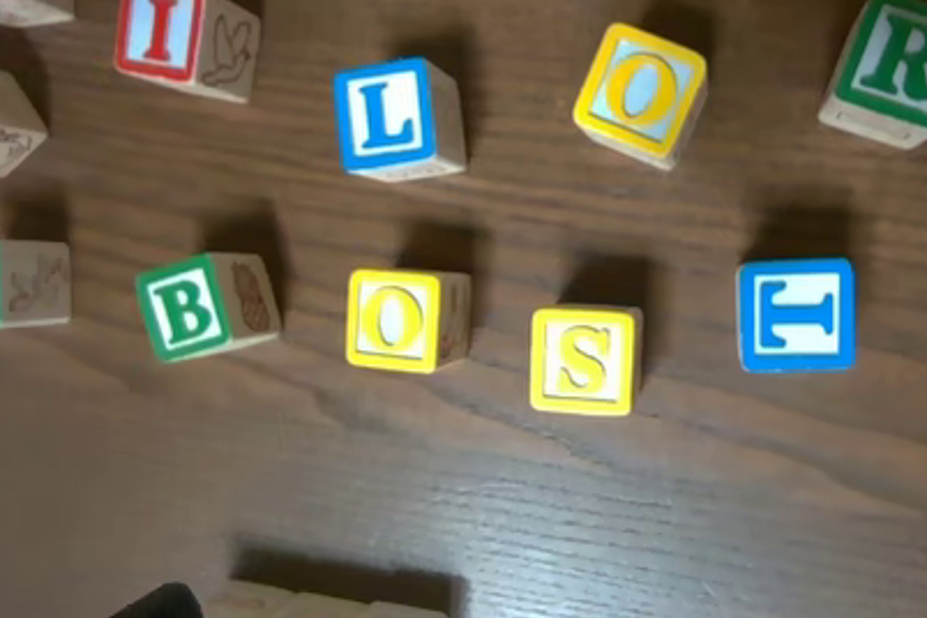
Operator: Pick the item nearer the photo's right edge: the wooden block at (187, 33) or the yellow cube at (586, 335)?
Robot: The yellow cube.
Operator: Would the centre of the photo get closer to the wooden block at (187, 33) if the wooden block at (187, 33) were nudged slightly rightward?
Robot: Yes.
